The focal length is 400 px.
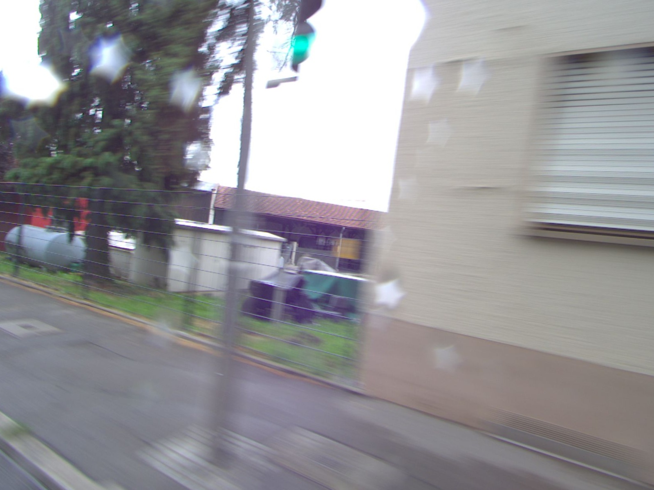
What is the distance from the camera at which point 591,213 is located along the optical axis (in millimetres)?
3236

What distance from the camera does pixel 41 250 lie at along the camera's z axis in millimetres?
11920

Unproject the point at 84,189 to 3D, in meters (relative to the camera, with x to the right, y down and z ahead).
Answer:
(-4.57, -1.00, 7.44)

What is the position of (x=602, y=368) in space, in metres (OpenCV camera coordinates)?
(2.09, 0.90, 3.14)

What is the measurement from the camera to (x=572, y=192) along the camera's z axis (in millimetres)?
3321

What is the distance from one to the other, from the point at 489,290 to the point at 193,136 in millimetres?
4771

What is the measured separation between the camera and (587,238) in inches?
126

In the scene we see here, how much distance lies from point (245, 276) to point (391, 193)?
2.04 m

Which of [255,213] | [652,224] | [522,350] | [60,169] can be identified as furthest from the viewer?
[60,169]

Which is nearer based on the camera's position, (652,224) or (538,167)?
(652,224)

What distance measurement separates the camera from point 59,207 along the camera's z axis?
8.44m

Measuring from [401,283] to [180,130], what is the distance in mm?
3827

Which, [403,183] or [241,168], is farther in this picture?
[241,168]

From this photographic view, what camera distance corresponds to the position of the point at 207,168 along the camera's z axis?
7871 mm

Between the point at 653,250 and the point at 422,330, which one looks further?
the point at 422,330

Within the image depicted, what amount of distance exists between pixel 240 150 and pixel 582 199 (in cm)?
488

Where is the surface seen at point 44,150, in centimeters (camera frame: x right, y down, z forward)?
(-617, -199, 860)

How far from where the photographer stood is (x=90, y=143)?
8.09 m

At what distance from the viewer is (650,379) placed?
9.87 feet

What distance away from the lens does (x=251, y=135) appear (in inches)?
99.9

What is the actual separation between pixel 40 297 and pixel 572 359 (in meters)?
7.54

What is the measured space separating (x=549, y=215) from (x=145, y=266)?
11107 millimetres

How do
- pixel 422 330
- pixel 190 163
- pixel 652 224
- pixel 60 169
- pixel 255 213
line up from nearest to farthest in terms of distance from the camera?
1. pixel 255 213
2. pixel 652 224
3. pixel 422 330
4. pixel 190 163
5. pixel 60 169
